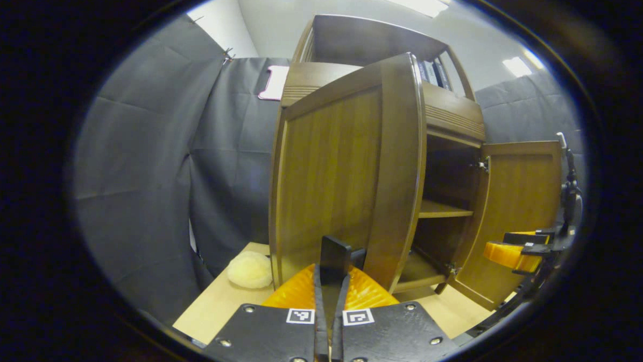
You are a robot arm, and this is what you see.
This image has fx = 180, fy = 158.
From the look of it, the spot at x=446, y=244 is 46.6 cm from the camera.
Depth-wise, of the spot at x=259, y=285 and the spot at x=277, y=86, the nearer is the spot at x=259, y=285.
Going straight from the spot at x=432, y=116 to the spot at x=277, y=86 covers 87.3 cm.
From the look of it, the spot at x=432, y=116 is 33.4 cm from the camera.
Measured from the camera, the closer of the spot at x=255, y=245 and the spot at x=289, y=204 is the spot at x=289, y=204.
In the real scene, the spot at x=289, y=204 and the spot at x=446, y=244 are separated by 58.1 cm, point to point.
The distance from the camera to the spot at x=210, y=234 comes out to 77.5 cm.
